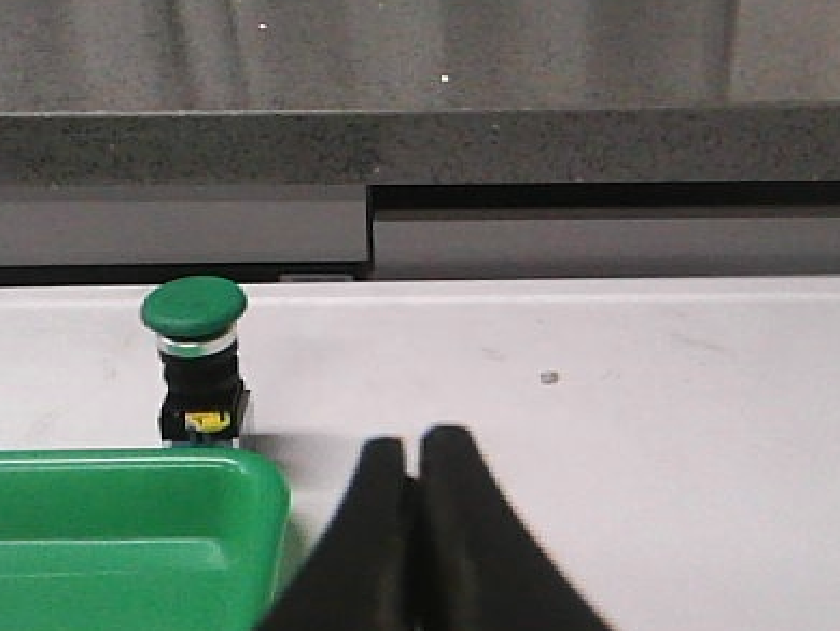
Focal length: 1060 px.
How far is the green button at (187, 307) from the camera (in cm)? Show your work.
Real size: about 3.8 cm
Opposite edges: (141, 307), (244, 307)
Size in the image = 244 - 141 = 103 px
Distance = focal length * real size / size in the image = 1060 * 3.8 / 103 = 39.1 cm
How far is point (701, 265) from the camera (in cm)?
56.4
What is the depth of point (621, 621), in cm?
35.0
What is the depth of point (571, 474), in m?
0.417
